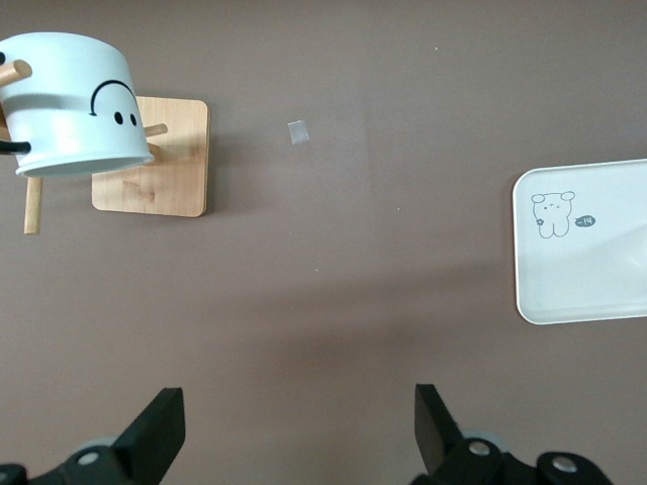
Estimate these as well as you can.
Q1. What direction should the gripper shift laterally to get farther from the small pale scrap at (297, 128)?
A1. right

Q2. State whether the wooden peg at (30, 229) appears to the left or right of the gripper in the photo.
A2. left

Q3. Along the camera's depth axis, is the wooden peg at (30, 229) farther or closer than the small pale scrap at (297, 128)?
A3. closer

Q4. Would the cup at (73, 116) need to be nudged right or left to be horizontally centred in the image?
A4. right

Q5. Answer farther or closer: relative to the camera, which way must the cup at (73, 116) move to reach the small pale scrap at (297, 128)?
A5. farther

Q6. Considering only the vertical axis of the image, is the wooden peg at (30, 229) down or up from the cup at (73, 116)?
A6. down

